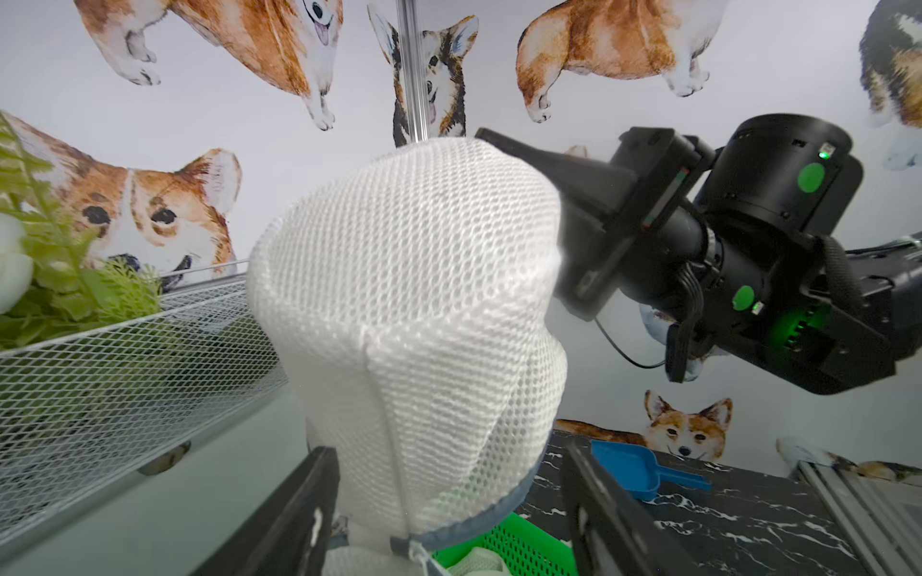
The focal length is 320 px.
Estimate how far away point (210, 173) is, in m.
0.403
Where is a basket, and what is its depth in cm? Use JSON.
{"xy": [107, 394], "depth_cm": 22.3}
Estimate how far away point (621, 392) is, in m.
0.719
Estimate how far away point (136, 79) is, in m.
0.337
